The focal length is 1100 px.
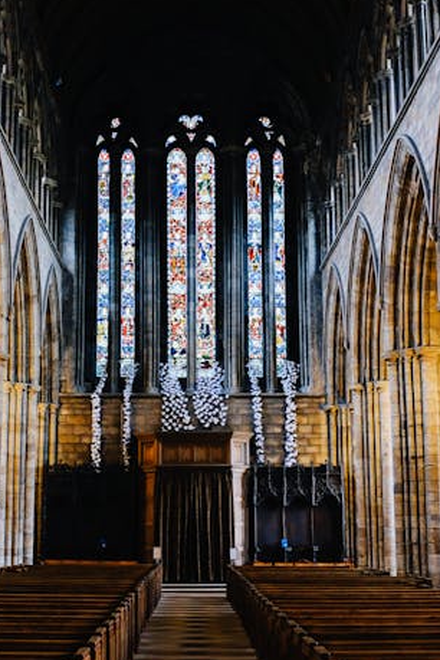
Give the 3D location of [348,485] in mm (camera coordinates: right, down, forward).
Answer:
(3045, 3675, 26177)

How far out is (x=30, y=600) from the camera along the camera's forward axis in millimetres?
10555

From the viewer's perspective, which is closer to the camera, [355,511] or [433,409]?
[433,409]

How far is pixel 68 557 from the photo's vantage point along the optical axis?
2657 centimetres

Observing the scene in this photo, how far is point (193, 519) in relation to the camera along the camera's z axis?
83.5ft

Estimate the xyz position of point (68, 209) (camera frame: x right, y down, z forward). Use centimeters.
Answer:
(-409, -326, 2940)

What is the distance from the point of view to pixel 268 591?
12633 mm

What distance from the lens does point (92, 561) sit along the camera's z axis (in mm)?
26076

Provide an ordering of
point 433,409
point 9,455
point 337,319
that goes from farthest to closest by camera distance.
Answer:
point 337,319 → point 9,455 → point 433,409

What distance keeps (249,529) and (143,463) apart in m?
2.96

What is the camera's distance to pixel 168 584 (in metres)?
24.8

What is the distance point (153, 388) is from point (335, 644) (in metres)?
21.9

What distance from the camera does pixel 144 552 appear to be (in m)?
26.0

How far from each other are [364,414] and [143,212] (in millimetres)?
9174

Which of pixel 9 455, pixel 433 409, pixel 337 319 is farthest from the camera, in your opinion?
pixel 337 319

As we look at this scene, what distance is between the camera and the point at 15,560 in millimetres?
22613

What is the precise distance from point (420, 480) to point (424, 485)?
0.69ft

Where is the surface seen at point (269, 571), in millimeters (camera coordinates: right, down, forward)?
(803, 3919, 17944)

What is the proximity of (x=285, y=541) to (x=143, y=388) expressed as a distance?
5827 mm

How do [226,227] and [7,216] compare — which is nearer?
[7,216]

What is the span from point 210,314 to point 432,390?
1106 cm

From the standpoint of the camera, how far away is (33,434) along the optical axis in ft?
81.5

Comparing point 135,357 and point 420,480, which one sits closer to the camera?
point 420,480
